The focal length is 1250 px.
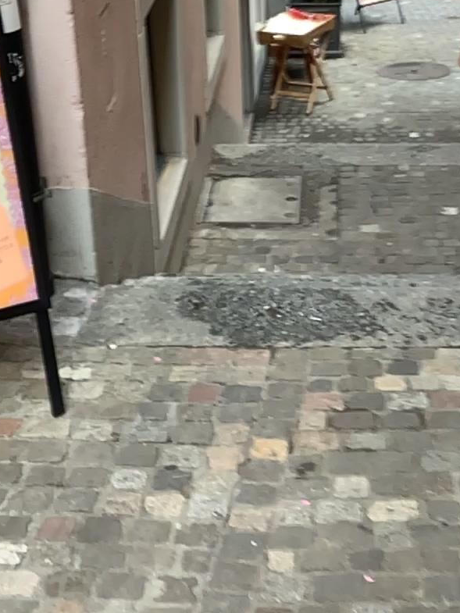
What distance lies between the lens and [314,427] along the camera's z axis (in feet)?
10.2

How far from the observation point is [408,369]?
340 centimetres

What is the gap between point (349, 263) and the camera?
4521 millimetres

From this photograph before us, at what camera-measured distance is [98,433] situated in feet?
10.1

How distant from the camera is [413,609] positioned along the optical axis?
2402mm

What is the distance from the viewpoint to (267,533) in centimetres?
267

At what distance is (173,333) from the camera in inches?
144

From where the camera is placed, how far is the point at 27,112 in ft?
10.8
